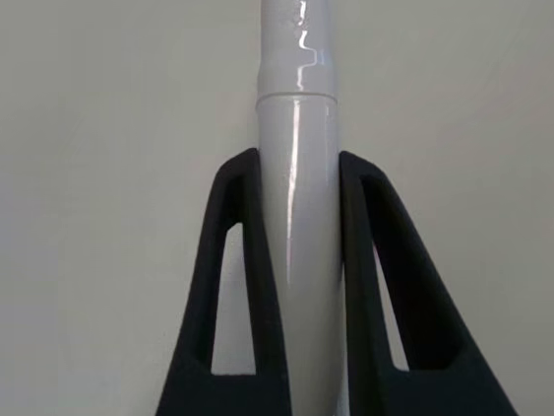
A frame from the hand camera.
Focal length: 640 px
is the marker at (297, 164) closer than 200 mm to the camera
yes
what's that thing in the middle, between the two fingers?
It's a glossy, white, pen-shaped object, possibly a marker.
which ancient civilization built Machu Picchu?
Machu Picchu was built by the Inca civilization.
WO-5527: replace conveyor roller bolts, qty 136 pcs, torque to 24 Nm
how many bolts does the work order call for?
136 pcs
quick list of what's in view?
A shiny white pen-like object, two black gripper fingers and a plain pale surface.
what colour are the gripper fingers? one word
Black
